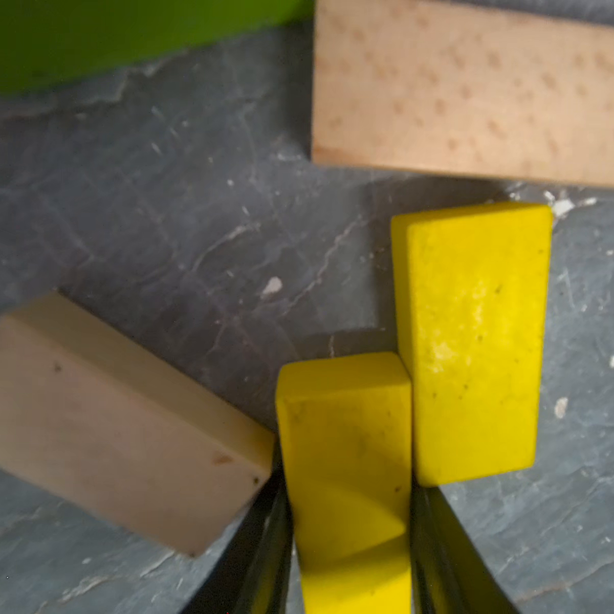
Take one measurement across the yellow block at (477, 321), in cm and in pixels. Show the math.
Actual size ~ 5.8 cm
Edge pixels: (470, 207), (487, 475)
Apparent size = sqrt((487 - 470)**2 + (475 - 207)**2) = 269 px
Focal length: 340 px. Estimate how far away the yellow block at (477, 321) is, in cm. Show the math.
Depth = focal length * actual size / apparent size = 340 * 5.8 / 269 = 7.3 cm
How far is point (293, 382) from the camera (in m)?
0.08
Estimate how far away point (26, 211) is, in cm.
6.6
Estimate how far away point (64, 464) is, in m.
0.07
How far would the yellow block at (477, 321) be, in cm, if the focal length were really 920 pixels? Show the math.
Depth = focal length * actual size / apparent size = 920 * 5.8 / 269 = 19.8 cm
